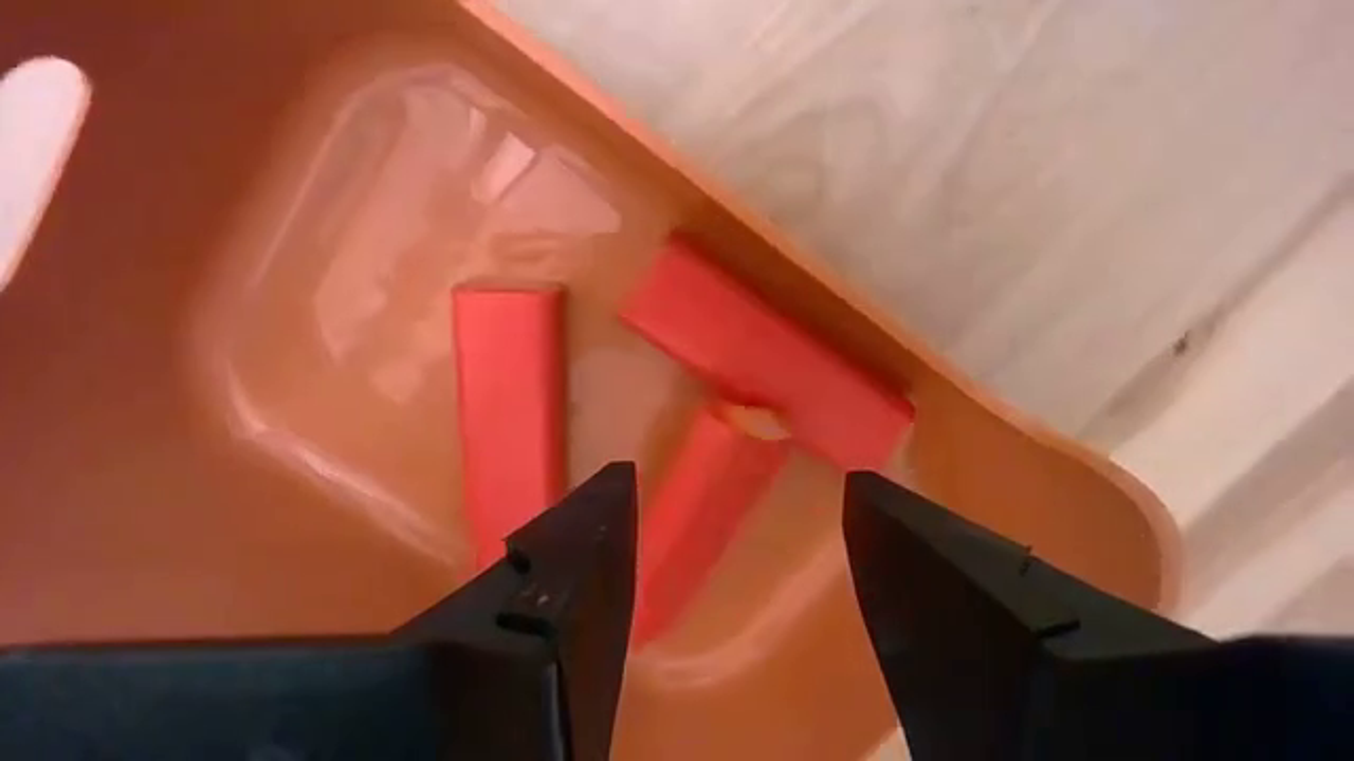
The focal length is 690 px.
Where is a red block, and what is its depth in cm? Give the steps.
Location: (504, 318)
Edges: (460, 427), (561, 427)
Size in pixels = 561 - 460 = 101 px
Real size ≈ 2.4 cm
Distance = focal length · real size / size in pixels = 690 · 2.4 / 101 = 16.4 cm
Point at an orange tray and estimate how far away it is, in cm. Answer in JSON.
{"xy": [345, 155], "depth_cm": 15.9}
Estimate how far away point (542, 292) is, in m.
0.16
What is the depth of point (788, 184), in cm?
16.9
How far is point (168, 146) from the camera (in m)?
0.14
